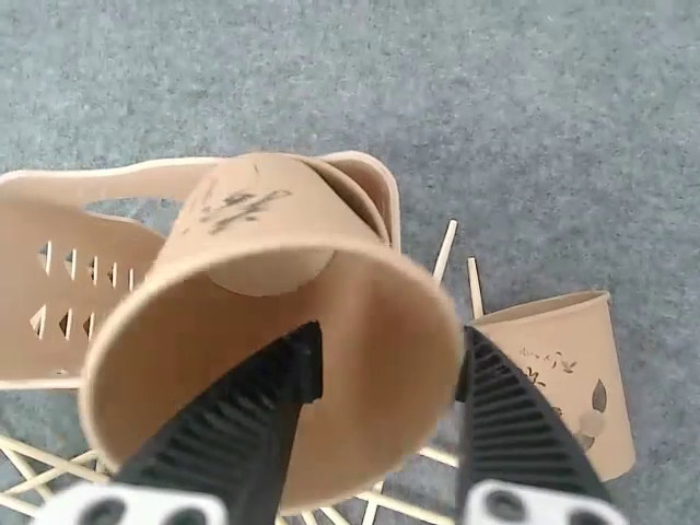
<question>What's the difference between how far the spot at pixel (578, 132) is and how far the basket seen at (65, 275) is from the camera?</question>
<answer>11.9 cm</answer>
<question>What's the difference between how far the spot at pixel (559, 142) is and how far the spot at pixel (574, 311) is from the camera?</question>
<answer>9.3 cm</answer>
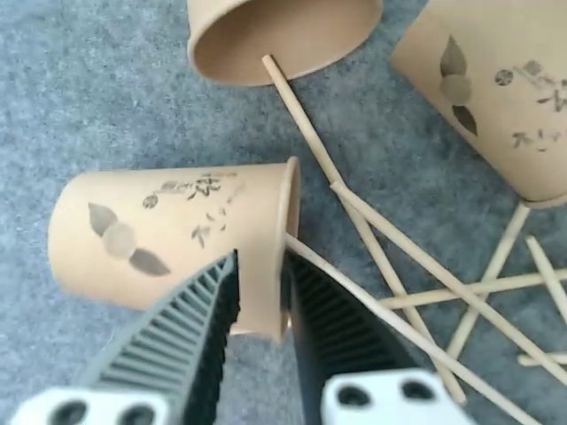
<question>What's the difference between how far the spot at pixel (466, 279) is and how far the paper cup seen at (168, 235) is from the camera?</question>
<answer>5.1 cm</answer>
